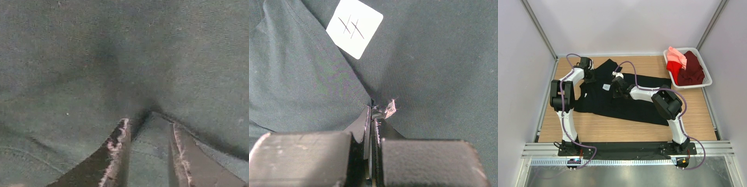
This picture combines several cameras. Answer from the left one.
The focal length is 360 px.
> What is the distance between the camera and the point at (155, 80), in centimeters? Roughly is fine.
~16 centimeters
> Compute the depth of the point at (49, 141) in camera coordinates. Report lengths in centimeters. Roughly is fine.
~17 centimeters
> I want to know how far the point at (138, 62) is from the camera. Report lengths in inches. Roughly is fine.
~6 inches
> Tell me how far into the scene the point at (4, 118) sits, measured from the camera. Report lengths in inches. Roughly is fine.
~6 inches
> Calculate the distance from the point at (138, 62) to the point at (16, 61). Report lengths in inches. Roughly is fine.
~2 inches
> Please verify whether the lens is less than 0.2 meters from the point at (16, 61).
yes
